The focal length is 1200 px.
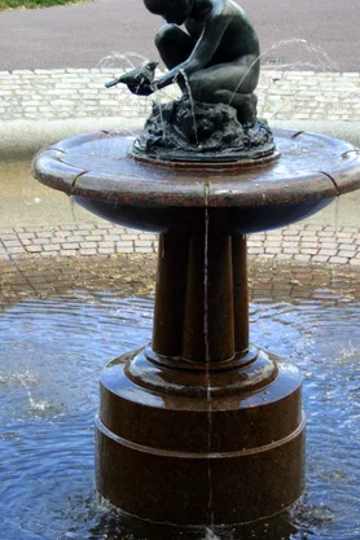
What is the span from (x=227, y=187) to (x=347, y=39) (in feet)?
34.3

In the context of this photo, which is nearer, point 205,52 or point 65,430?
point 205,52

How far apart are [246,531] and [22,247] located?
3.79 metres

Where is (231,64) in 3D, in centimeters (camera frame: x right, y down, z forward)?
(19, -78, 454)

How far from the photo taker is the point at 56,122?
27.1 feet

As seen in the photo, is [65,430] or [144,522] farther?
[65,430]

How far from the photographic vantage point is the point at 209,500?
449cm

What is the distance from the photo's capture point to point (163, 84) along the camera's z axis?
4.43m

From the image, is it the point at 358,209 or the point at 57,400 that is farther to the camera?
the point at 358,209

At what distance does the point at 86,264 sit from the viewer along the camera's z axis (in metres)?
7.65

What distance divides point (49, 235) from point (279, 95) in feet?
12.0

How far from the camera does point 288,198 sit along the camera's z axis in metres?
4.06

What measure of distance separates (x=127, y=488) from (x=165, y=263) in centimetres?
87

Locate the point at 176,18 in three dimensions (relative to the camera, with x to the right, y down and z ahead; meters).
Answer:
(-0.01, -0.92, 4.40)

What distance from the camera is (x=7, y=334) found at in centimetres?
654

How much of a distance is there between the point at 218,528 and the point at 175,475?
0.26 meters

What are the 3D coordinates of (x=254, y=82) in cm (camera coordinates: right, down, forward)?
(28, -72, 459)

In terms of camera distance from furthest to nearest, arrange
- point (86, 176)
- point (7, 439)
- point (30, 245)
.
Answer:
point (30, 245), point (7, 439), point (86, 176)

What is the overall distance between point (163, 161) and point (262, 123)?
1.77ft

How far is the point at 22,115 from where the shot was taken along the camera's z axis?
33.5ft

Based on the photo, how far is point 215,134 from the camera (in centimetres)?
444

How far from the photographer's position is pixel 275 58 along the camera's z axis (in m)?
12.7

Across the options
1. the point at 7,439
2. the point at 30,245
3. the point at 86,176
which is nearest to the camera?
the point at 86,176
